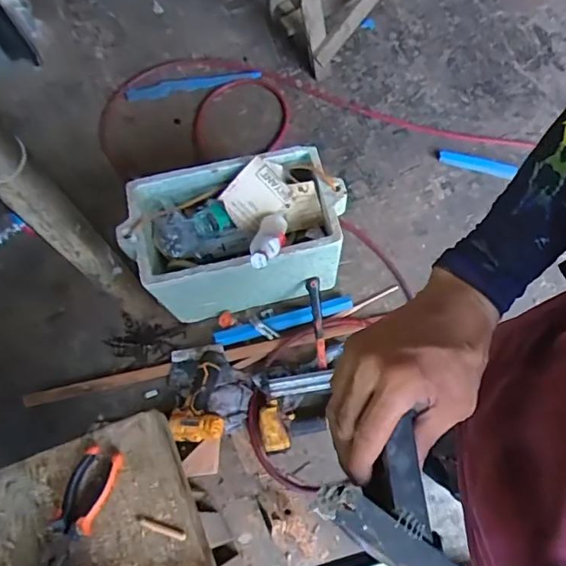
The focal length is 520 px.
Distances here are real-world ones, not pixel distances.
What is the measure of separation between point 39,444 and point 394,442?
1163 millimetres

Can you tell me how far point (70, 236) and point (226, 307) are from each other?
0.427 metres

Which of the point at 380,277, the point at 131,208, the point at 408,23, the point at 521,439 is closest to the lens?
the point at 521,439

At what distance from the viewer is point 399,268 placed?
4.349 ft

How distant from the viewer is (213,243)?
1135mm

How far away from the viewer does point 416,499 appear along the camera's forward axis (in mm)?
325

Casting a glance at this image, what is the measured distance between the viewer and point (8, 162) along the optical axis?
75.6cm

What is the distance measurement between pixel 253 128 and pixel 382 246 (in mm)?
521

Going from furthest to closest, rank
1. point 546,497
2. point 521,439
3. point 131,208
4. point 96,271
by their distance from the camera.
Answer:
point 131,208 → point 96,271 → point 521,439 → point 546,497

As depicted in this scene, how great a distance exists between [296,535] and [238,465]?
0.651ft

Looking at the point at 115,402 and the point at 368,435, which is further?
the point at 115,402

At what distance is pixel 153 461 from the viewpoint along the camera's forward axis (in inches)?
26.75

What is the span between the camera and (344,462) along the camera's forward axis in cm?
35.1

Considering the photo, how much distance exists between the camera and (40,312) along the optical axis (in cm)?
136.1

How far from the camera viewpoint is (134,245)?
3.533 feet

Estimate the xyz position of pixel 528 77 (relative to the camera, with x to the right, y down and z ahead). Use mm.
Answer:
(706, -590, 1471)

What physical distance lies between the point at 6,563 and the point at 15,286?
0.879m

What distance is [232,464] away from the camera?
45.45 inches

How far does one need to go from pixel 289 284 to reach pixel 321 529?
21.99 inches

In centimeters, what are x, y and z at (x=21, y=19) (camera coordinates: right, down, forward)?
(-79.1, -80.0, 171.6)

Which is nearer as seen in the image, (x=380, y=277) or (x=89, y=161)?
(x=380, y=277)

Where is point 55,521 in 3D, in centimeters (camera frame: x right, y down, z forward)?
(-27.1, 28.7, 64.3)

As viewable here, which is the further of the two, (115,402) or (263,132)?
(263,132)
